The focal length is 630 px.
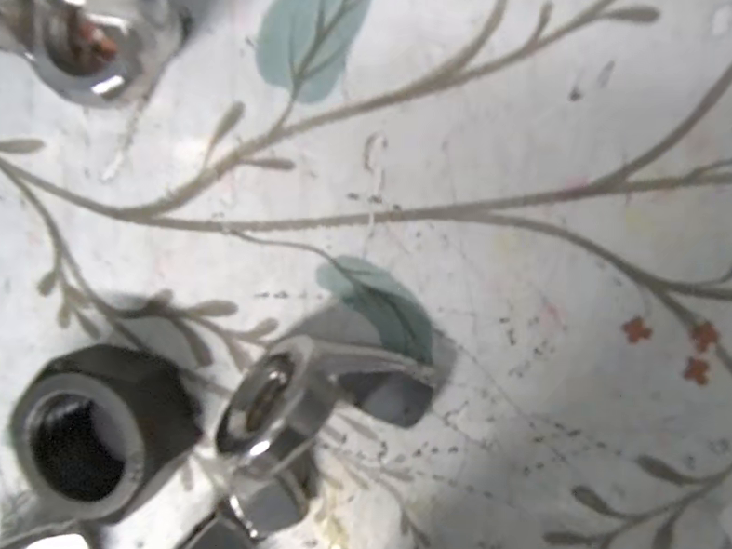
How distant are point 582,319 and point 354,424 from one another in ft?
0.134

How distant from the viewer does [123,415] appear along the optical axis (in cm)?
10.0

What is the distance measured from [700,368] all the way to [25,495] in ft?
0.397

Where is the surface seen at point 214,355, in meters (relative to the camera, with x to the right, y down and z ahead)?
(-0.025, 0.013, 0.110)

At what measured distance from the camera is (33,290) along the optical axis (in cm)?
11.8

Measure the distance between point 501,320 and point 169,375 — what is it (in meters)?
0.056

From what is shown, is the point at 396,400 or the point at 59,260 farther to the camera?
the point at 59,260

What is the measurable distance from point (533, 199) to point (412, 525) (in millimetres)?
54

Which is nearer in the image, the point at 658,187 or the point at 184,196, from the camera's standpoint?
the point at 658,187

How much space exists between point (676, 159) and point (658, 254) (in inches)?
0.52

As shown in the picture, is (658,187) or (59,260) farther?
(59,260)

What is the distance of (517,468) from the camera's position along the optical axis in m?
0.098

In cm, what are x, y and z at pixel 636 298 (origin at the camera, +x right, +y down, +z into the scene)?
(4.1, 0.3, 9.1)

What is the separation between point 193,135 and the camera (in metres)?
0.107

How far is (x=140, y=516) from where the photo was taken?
11.7 cm

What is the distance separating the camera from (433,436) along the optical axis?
10.1cm

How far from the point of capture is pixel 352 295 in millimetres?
103

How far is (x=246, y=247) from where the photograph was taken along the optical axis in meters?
0.107

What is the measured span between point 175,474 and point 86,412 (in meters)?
0.017

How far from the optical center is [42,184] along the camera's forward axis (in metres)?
0.116

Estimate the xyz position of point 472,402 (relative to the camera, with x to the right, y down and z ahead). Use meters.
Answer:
(0.018, 0.019, 0.099)
